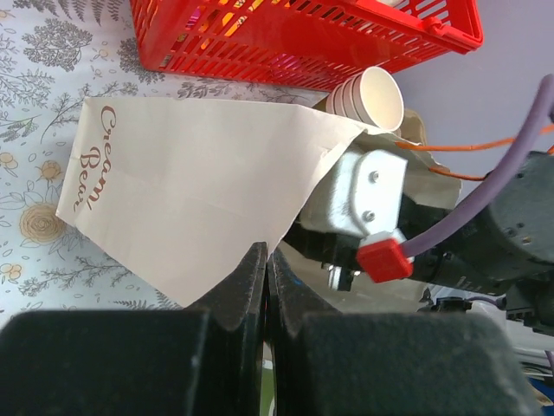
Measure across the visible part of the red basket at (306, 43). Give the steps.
True size ≈ 44.7 cm
Opposite edges: (138, 45), (479, 45)
Size in the image = 479 − 138 = 341 px
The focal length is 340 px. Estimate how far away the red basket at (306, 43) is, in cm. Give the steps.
Distance from the camera = focal length × true size ÷ size in the image = 340 × 44.7 ÷ 341 = 44.6 cm
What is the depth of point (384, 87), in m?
0.449
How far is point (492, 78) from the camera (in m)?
0.667
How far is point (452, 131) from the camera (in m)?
0.751
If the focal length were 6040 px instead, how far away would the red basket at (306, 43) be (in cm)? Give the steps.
Distance from the camera = focal length × true size ÷ size in the image = 6040 × 44.7 ÷ 341 = 791.8 cm
